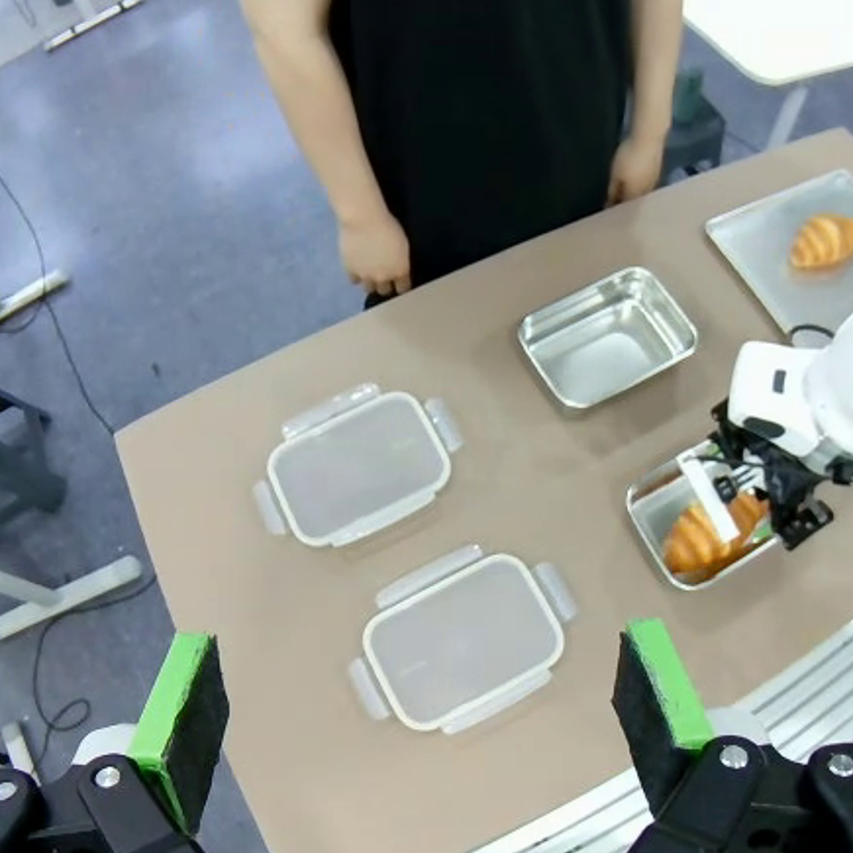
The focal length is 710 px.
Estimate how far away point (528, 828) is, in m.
0.752
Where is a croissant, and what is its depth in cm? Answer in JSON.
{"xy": [828, 240], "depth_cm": 80.7}
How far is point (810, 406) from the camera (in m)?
0.452
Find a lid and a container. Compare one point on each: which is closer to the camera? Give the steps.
Lid: at (475, 634), depth ≈ 71.1 cm
Container: at (602, 340), depth ≈ 82.4 cm
Depths: 71.1 < 82.4
Closer: lid
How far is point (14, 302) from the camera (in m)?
1.967
